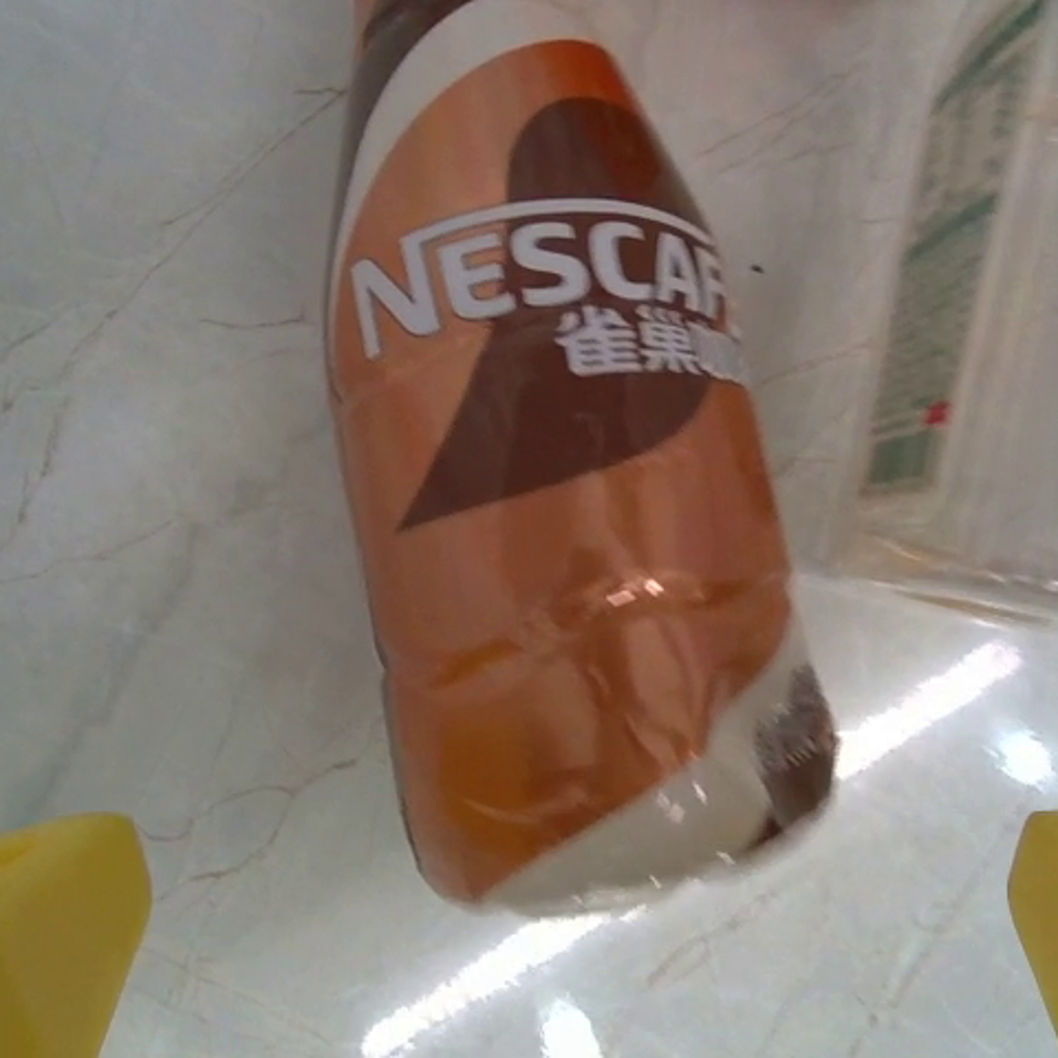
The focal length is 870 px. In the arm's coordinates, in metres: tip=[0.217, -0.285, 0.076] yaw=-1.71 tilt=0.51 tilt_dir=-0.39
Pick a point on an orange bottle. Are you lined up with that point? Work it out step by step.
Orange bottle: at (611, 717)
Where the gripper would land: (579, 859)
Error right in the picture ≈ 0.003 m
Error up in the picture ≈ 0.017 m
Picture right, in the arm's axes = (cos(yaw), sin(yaw)) = (cos(-1.71), sin(-1.71)) = (-0.139, -0.990)
Picture up, in the arm's axes = (-sin(yaw), cos(yaw)) = (0.990, -0.139)
Move = error right * picture right + error up * picture up = 0.003 * (-0.139, -0.990) + 0.017 * (0.990, -0.139) = (0.016, -0.005) m
Goal = tip + move = (0.217, -0.285) + (0.016, -0.005) = (0.233, -0.290) m
Distance to move = sqrt(0.016^2 + (-0.005)^2) = 0.017 m
Lined up (within 0.02 m)? 0.017 < 0.02, so yes
